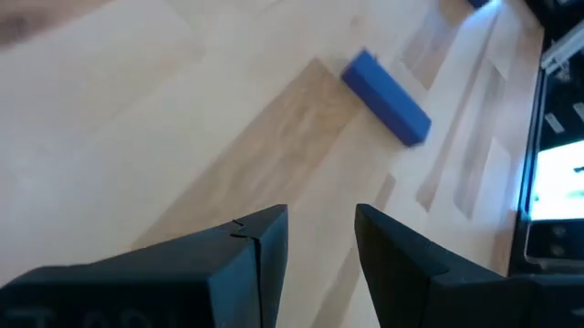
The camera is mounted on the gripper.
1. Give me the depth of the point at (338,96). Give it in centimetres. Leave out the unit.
19.8
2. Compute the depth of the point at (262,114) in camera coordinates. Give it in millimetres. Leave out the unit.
164
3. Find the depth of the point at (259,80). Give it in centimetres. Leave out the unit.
16.9
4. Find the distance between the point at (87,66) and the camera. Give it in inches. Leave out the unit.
5.0
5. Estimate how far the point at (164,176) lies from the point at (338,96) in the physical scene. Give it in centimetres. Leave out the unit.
12.2
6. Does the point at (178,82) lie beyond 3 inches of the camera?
Yes
